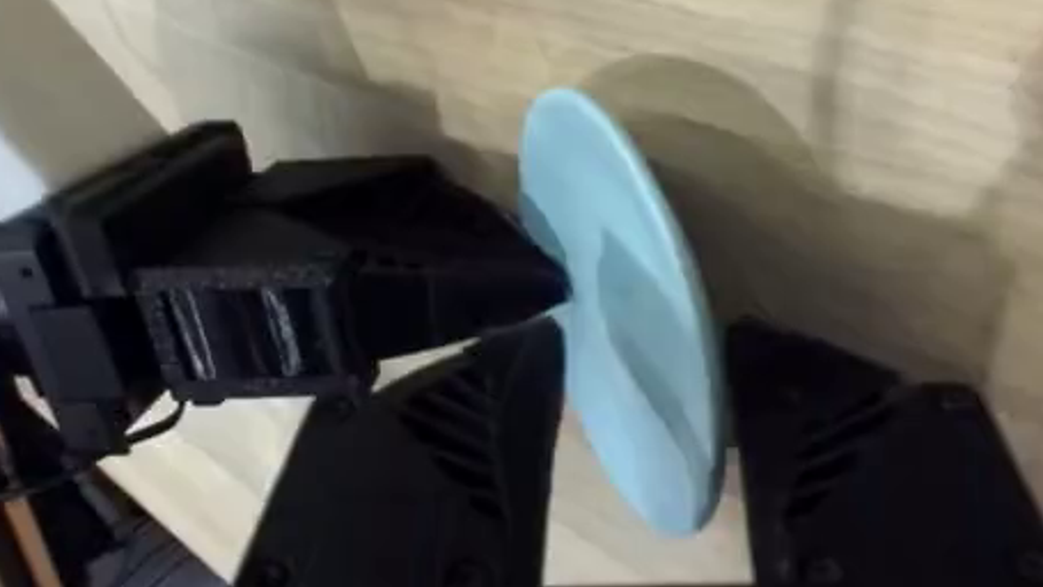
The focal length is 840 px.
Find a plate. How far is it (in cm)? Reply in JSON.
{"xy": [631, 326], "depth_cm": 20.4}
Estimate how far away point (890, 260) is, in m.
0.192
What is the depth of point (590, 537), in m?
0.305
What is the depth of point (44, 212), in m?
0.201
